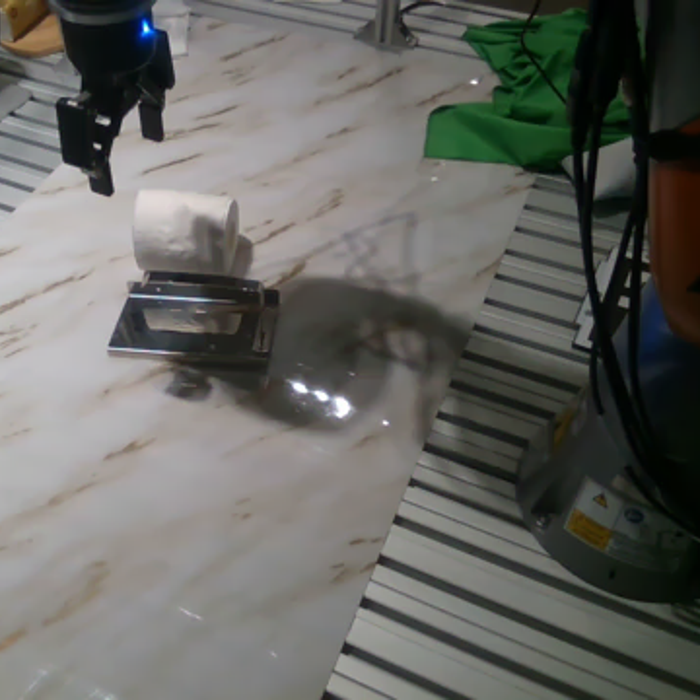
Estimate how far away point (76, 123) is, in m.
0.74
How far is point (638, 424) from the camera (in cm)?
67.6
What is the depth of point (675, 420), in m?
0.66
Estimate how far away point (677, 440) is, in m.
0.66
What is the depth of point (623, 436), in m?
0.69
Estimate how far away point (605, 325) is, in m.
0.72
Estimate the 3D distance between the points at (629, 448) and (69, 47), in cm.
54.7
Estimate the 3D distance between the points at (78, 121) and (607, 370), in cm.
46.8
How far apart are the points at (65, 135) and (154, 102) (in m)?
0.12
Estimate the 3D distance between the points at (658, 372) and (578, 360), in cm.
7.3
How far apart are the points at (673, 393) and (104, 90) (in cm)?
50.9
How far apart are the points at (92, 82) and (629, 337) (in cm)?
47.6
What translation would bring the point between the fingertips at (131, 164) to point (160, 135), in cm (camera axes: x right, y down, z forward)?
2.6, -3.2, 1.8
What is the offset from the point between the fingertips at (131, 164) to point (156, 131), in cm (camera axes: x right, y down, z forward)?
2.2, -3.5, 1.7
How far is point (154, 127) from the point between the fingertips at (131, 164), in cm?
4.6
